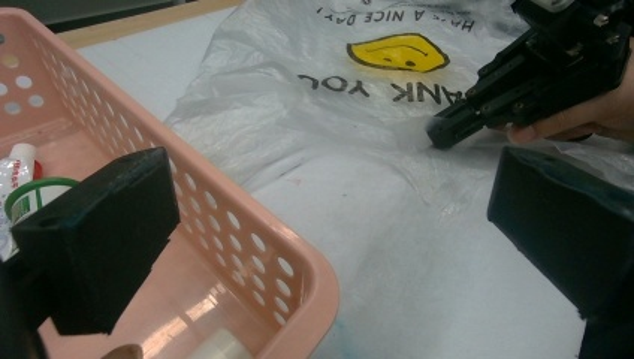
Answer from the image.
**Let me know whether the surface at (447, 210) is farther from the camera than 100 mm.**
yes

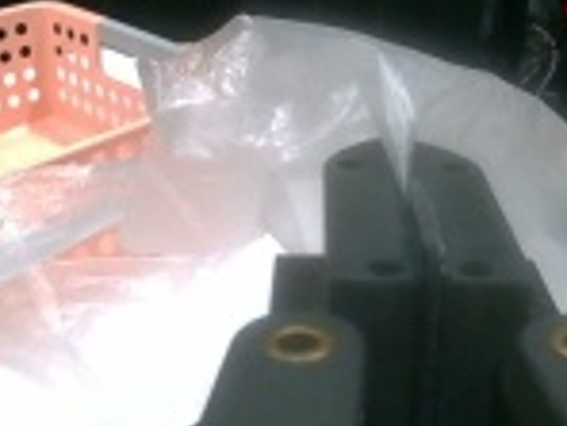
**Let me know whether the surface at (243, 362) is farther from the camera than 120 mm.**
no

